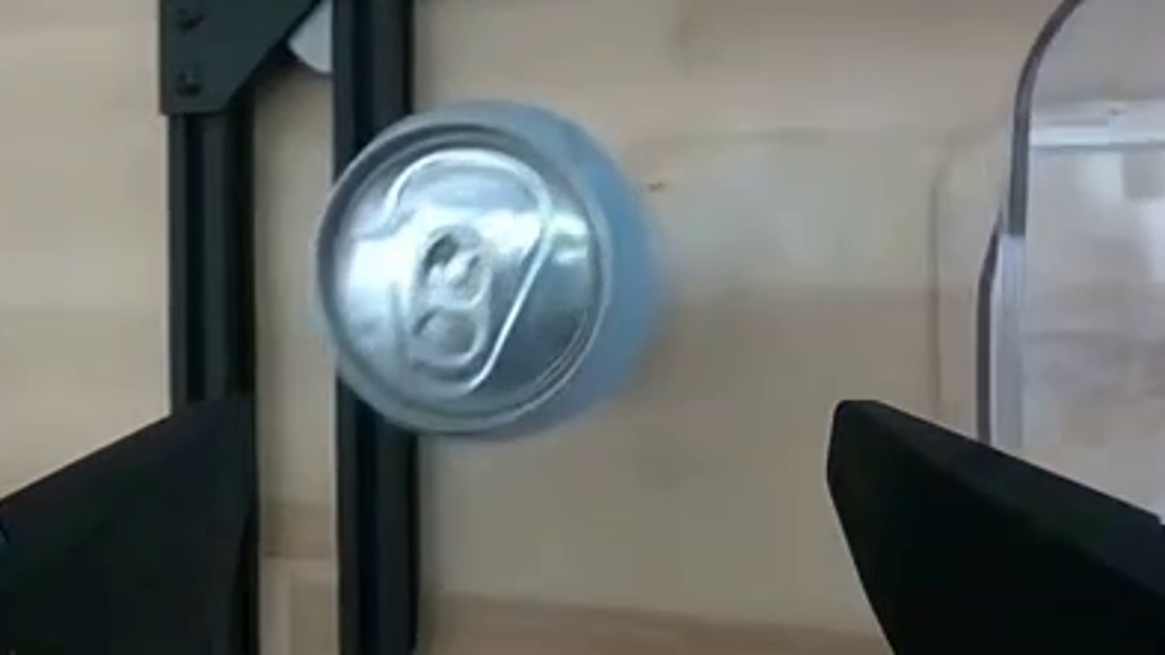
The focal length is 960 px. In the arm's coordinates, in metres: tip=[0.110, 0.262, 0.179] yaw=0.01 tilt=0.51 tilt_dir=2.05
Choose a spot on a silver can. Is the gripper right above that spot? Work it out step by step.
Silver can: pixel (487, 280)
Spot straight below the gripper: (641, 402)
Error right in the picture: about -0.018 m
Error up in the picture: about 0.024 m
Picture right, in the arm's axes = (cos(yaw), sin(yaw)) = (cos(0.01), sin(0.01)) = (1.000, 0.010)
Picture up, in the arm's axes = (-sin(yaw), cos(yaw)) = (-0.010, 1.000)
Move = error right * picture right + error up * picture up = -0.018 * (1.000, 0.010) + 0.024 * (-0.010, 1.000) = (-0.018, 0.024) m
Target = tip + move = (0.110, 0.262) + (-0.018, 0.024) = (0.092, 0.286) m
Distance to move = sqrt((-0.018)^2 + 0.024^2) = 0.030 m
Lined up (within 0.02 m)? 0.030 >= 0.02, so no
